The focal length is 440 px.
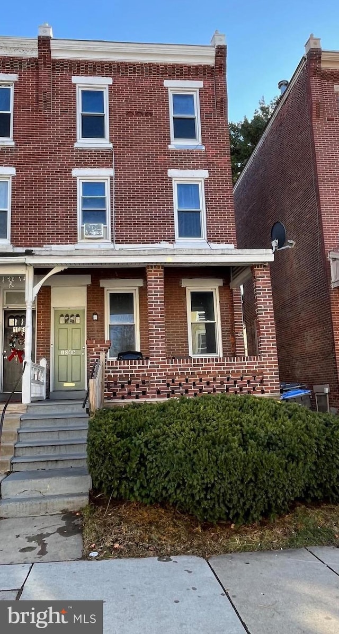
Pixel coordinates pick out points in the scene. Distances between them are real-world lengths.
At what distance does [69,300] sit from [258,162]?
9.70m

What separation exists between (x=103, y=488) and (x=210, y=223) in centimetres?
796

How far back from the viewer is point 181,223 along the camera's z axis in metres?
11.7

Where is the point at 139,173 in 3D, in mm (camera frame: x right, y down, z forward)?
(-794, -3813, 11703)

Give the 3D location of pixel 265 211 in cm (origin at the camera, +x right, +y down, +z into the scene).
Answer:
(346, -380, 1595)

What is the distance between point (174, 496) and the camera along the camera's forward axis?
5.02 m

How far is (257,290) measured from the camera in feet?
31.1

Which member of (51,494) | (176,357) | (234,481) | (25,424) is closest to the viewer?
(234,481)

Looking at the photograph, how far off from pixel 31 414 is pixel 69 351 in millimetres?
3132

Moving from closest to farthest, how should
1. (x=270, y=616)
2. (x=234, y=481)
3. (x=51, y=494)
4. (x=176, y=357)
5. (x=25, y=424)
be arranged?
(x=270, y=616) < (x=234, y=481) < (x=51, y=494) < (x=25, y=424) < (x=176, y=357)

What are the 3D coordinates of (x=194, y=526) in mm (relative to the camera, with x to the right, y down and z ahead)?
(285, 2417, 5105)

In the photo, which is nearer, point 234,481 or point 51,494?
point 234,481

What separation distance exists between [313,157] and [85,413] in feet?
29.9

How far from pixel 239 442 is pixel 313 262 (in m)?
8.22

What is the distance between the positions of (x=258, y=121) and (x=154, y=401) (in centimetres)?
1844

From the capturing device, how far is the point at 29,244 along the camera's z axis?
10914mm

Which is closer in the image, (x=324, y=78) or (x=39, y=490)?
(x=39, y=490)

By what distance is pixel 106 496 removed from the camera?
5.72m

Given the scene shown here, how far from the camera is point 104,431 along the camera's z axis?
562 cm

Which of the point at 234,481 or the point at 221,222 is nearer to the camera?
the point at 234,481

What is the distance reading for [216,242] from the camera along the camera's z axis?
11617mm

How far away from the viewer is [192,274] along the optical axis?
1138 cm

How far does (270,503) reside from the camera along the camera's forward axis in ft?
16.6
